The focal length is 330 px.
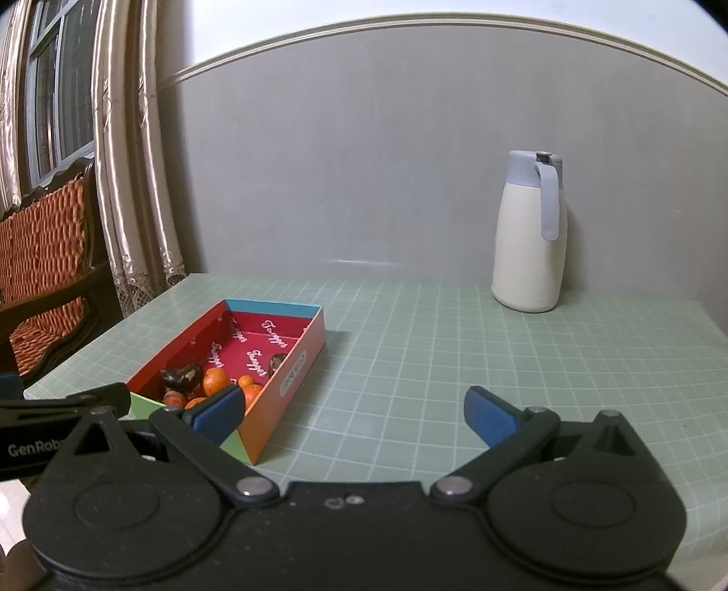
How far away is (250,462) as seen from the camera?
0.287 m

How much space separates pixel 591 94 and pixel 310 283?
69.5cm

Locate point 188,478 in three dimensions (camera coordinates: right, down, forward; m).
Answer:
(-0.032, 0.032, 0.054)

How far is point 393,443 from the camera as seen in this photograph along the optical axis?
31.1 centimetres

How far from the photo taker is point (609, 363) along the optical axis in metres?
0.372

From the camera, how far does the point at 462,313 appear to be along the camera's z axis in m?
0.542

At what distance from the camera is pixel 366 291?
2.098 ft

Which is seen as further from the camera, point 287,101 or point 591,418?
point 287,101

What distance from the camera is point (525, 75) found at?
45.6 centimetres

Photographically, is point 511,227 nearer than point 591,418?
No

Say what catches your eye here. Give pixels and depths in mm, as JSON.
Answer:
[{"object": "cream jug", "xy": [530, 237], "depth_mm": 464}, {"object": "table", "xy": [432, 355], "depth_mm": 443}]

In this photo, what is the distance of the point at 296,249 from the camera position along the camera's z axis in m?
0.749

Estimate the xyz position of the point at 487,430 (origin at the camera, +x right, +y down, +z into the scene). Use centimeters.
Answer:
(4.7, 4.3, 10.8)

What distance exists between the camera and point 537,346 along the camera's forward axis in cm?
43.5

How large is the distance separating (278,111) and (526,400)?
0.698 meters

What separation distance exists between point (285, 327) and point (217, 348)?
110 millimetres

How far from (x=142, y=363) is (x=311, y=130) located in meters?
0.541

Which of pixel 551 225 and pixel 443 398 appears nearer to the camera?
pixel 443 398
